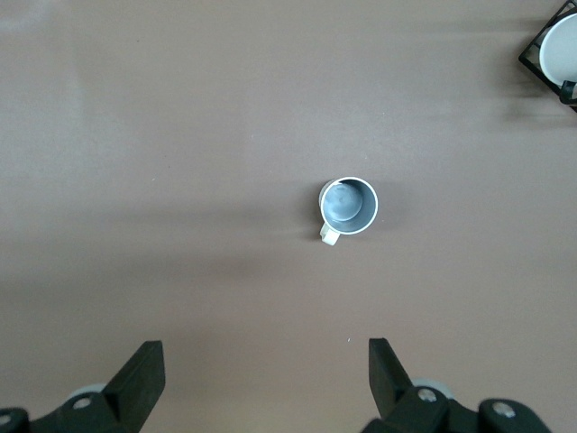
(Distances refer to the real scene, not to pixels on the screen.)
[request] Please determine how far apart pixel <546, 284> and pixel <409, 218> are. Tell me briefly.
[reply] Somewhere around 27.4 cm.
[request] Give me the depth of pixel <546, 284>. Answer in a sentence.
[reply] It's about 61.1 cm away.
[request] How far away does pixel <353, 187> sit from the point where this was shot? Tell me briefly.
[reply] Roughly 58.9 cm from the viewpoint.
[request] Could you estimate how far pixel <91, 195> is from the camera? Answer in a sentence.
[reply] I'd say 61.2 cm.
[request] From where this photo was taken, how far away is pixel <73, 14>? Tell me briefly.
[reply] 57.0 cm.
